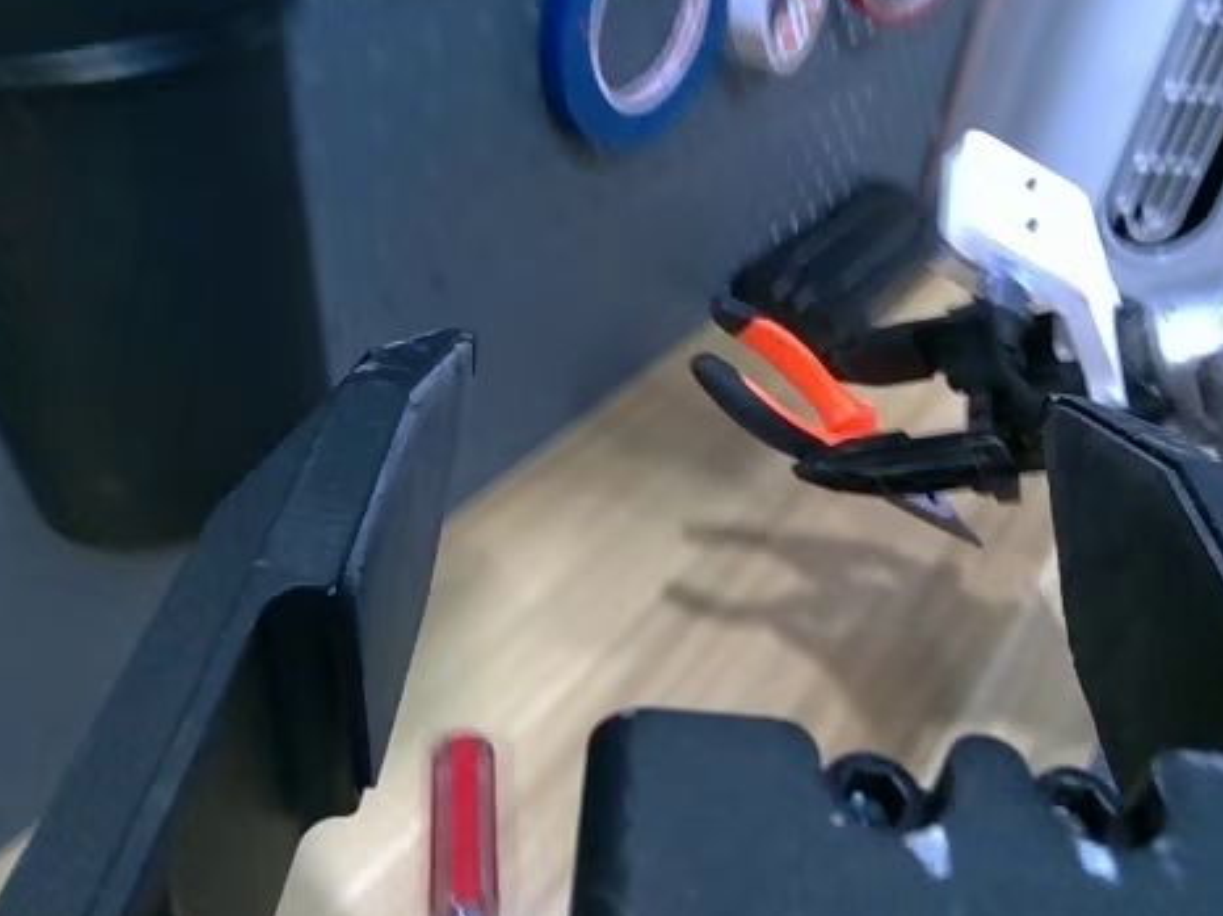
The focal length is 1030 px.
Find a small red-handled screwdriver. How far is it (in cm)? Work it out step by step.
Position in the image: (460, 765)
Endpoints: (431, 853), (497, 853)
Span in the image = 497 - 431 = 66 px
True span ≈ 2.3 cm
Distance from the camera = focal length * true span / span in the image = 1030 * 2.3 / 66 = 35.9 cm
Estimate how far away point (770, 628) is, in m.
0.451
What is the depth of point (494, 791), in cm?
38.5
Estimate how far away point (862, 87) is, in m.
0.636
